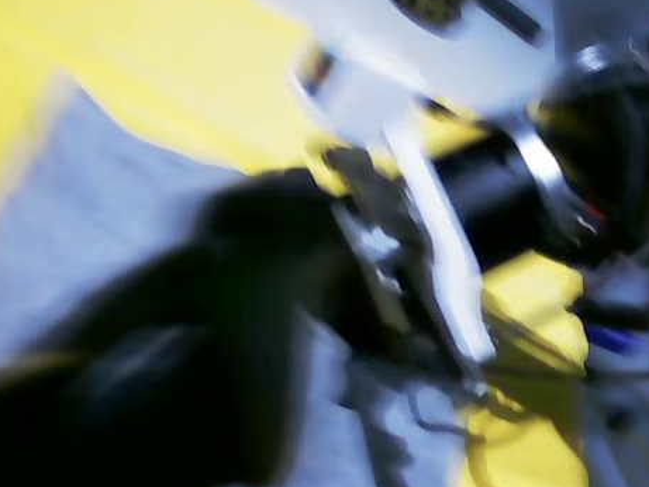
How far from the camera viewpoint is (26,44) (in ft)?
1.35

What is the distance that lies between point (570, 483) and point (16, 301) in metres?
0.26

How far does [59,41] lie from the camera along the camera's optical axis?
422 mm

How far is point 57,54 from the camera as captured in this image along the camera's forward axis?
16.27 inches

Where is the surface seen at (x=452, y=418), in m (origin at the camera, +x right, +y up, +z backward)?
(0.059, -0.080, -0.344)

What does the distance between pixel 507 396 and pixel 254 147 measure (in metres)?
0.19

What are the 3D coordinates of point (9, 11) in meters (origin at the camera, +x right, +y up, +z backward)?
(-0.149, 0.114, -0.422)

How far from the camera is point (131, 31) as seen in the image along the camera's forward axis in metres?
0.46

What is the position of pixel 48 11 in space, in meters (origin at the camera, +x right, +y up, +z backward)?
(-0.137, 0.119, -0.438)

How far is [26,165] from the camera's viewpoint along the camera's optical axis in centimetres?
35.3

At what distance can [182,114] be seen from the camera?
0.43 metres

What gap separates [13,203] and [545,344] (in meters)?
0.27

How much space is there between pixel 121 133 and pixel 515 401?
0.766ft

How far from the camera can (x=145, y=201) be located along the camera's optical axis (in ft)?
1.21

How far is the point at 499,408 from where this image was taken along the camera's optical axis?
37.9cm

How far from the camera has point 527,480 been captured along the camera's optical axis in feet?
1.18
